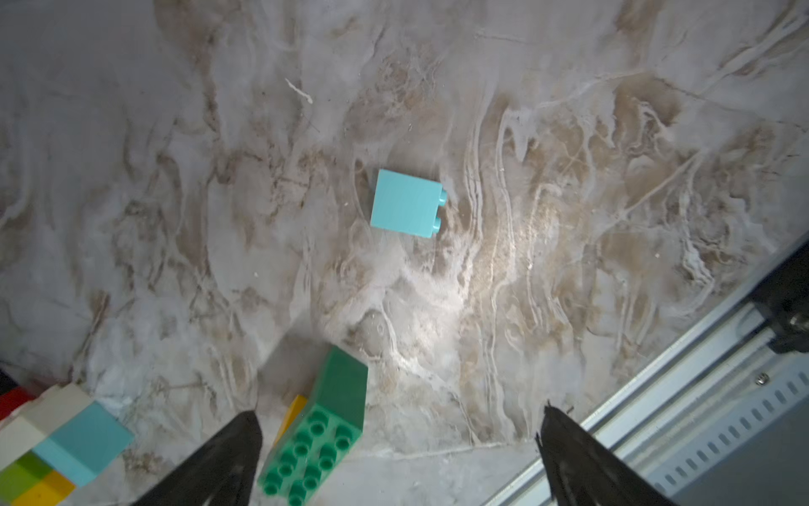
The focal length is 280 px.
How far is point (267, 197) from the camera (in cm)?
18.0
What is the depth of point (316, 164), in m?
0.177
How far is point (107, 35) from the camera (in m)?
0.155
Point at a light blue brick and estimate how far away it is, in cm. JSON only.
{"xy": [408, 197], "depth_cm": 16.9}
